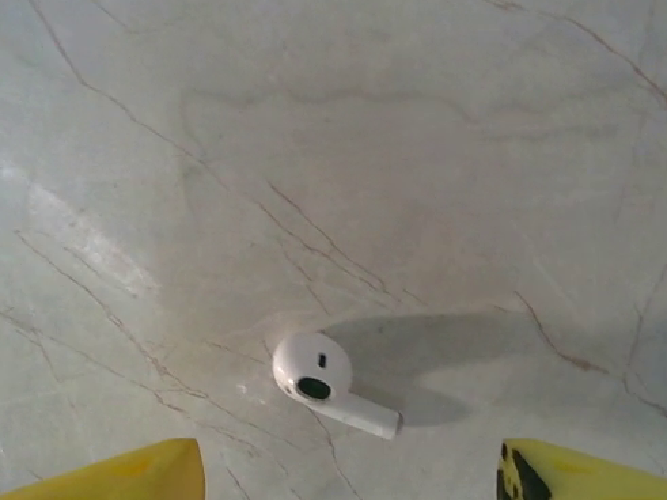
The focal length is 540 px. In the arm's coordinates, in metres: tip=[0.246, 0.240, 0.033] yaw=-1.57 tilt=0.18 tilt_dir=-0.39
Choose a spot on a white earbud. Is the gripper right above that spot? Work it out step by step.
White earbud: at (313, 371)
Going straight down, the gripper lands at: (342, 403)
Gap right in the image ≈ -0.006 m
Gap up in the image ≈ 0.009 m
Image right, in the arm's axes = (cos(yaw), sin(yaw)) = (cos(-1.57), sin(-1.57)) = (0.001, -1.000)
Image up, in the arm's axes = (-sin(yaw), cos(yaw)) = (1.000, 0.001)
Move = gap right · image right + gap up · image up = -0.006 · (0.001, -1.000) + 0.009 · (1.000, 0.001) = (0.009, 0.006) m
New position = tip + move = (0.246, 0.240) + (0.009, 0.006) = (0.255, 0.246) m
Distance to move = √(0.009² + 0.006²) = 0.011 m
Lined up (within 0.02 m)? 0.011 < 0.02, so yes
